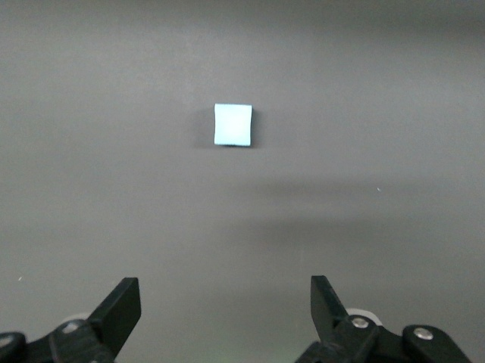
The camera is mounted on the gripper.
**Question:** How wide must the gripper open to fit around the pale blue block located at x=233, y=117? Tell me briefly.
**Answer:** The pale blue block located at x=233, y=117 is approximately 55 millimeters in width.

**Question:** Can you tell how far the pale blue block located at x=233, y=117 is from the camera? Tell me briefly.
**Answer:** The range from the camera to the pale blue block located at x=233, y=117 is 459 millimeters.

